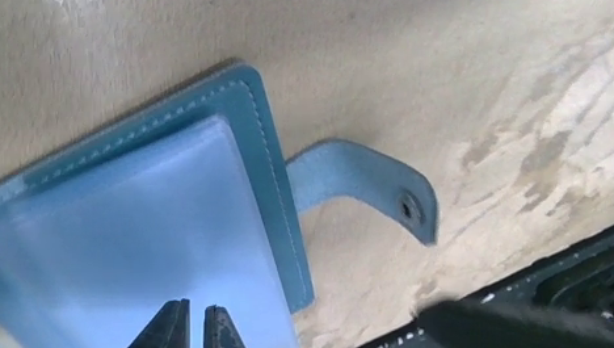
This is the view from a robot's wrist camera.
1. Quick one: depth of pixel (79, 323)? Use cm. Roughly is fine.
14
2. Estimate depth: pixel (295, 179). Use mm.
166
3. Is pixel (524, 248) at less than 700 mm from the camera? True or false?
True.
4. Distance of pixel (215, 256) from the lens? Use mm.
151
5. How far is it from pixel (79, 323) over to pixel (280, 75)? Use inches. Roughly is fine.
3
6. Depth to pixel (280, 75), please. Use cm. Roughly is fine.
14
